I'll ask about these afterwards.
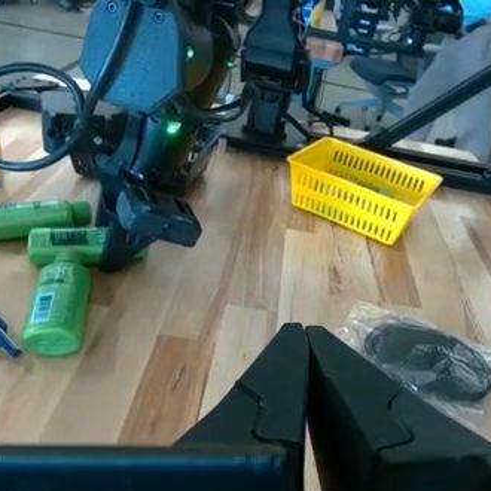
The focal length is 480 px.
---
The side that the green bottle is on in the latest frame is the left.
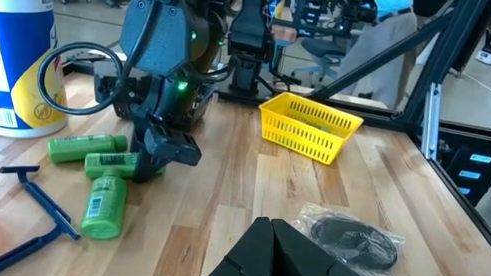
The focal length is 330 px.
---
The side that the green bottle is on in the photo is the left.
